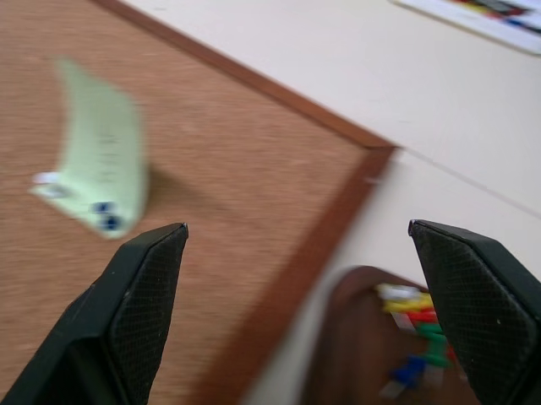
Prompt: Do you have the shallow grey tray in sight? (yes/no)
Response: No.

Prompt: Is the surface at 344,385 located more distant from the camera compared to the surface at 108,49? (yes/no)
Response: No.

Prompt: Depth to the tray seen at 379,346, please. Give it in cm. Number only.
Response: 14.1

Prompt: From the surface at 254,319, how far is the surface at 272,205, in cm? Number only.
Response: 6.1

